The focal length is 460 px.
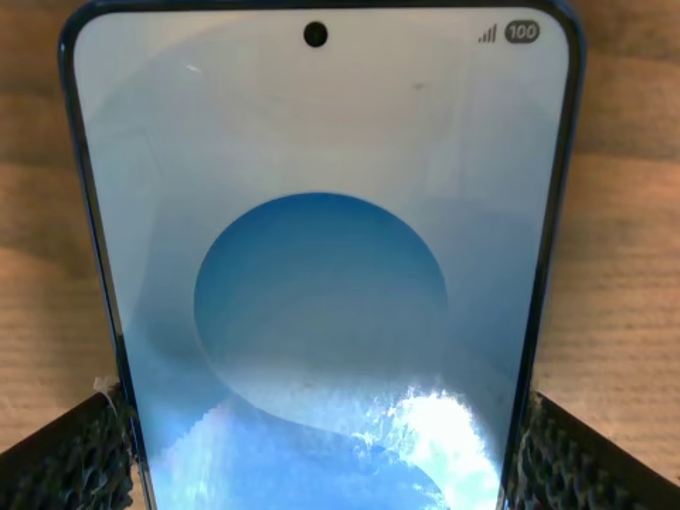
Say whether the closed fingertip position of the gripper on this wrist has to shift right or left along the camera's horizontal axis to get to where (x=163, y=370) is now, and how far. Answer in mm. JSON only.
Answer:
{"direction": "left", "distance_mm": 30}

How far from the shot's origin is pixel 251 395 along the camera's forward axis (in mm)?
87

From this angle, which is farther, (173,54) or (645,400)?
(645,400)

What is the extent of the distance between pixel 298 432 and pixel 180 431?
0.076 ft

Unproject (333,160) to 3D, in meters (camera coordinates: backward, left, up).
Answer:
(-0.072, 0.001, 0.015)

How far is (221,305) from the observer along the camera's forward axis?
80 mm

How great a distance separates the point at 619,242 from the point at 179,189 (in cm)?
7.8

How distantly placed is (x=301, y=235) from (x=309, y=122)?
0.018m

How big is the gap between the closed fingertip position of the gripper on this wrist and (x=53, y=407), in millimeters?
58

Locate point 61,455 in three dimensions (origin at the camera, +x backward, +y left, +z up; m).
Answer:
(-0.072, 0.045, -0.032)

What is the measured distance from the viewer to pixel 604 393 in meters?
0.097

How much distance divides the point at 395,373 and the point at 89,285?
0.196ft

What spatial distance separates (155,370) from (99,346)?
15mm

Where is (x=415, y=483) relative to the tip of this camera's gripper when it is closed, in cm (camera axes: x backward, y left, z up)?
(0.1, -1.9, -1.3)

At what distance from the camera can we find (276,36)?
65mm

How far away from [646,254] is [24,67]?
11.2cm

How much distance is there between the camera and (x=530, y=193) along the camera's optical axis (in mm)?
74

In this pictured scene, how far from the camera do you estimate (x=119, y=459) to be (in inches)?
3.57

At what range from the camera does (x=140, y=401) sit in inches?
3.42

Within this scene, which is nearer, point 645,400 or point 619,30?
point 619,30

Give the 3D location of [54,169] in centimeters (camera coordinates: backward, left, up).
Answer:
(-7.8, 4.9, 1.5)

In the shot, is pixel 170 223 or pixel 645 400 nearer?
pixel 170 223

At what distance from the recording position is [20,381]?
93 millimetres

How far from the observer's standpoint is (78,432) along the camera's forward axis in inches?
3.03
